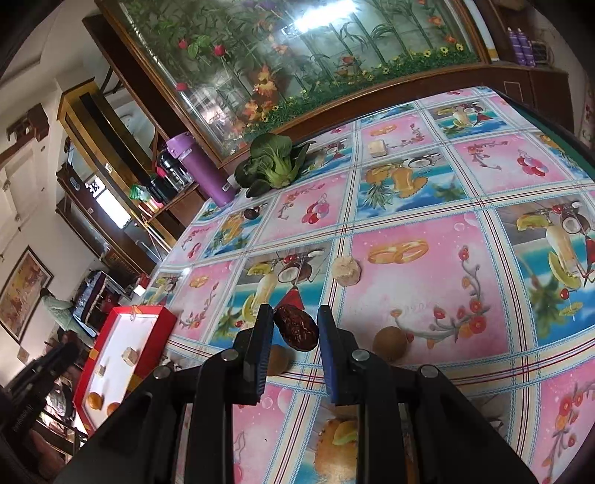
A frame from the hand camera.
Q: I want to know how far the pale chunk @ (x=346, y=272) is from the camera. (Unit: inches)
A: 7.1 in
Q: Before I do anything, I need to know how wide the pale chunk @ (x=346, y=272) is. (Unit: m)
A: 0.025 m
